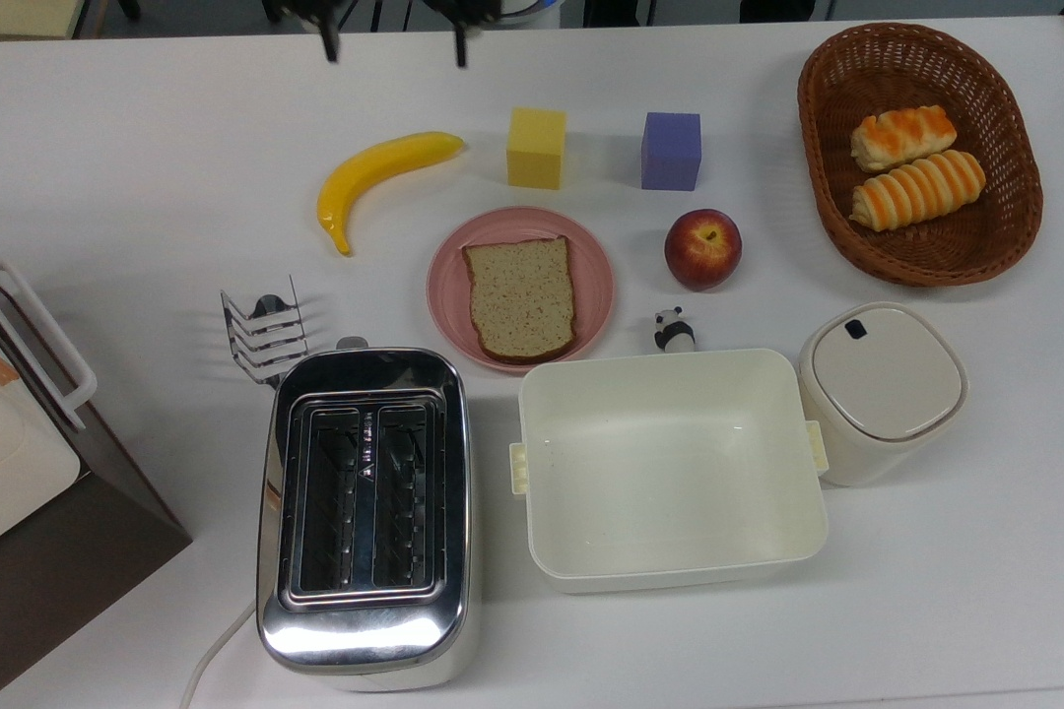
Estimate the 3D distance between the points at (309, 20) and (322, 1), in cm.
2.0
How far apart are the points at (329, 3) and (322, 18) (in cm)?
2.5
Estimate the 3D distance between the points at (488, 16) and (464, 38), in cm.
3.3
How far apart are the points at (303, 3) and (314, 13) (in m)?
0.009
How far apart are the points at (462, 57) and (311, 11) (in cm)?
10.6
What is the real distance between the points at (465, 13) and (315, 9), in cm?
10.1
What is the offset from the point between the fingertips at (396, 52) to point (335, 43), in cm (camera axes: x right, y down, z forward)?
-4.3, -0.4, -0.7
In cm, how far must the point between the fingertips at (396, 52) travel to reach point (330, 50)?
4.7
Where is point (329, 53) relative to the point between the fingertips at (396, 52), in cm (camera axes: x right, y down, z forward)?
-4.6, 0.5, -1.3
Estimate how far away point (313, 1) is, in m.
0.59
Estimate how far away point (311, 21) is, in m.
0.61
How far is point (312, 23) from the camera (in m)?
0.61
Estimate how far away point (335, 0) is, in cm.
58.0
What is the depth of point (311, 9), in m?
0.59
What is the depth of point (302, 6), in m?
0.60
